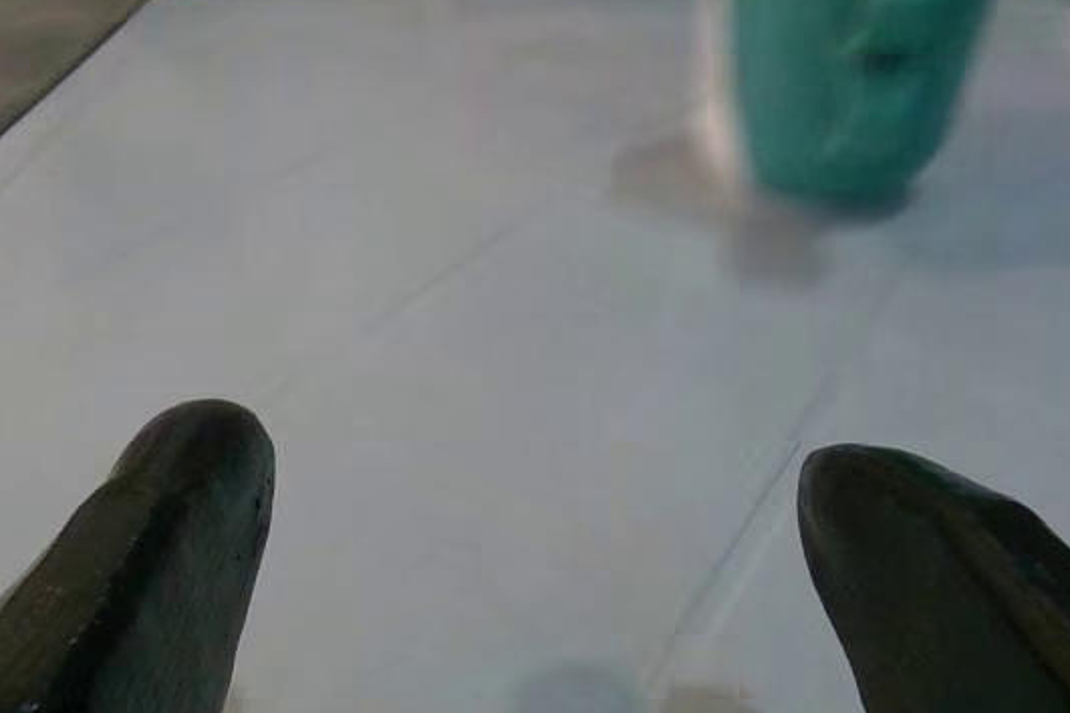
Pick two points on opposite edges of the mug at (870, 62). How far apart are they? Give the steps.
True size ≈ 7.4 cm
Edges: (702, 62), (968, 62)
Size in pixels = 968 - 702 = 266 px
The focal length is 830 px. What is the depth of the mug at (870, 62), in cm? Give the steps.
Distance from the camera = focal length · true size / size in pixels = 830 · 7.4 / 266 = 23.1 cm
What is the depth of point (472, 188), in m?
0.29
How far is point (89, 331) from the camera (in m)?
0.24
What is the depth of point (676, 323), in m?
0.22
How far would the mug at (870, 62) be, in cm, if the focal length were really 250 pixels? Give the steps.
Distance from the camera = focal length · true size / size in pixels = 250 · 7.4 / 266 = 7.0 cm
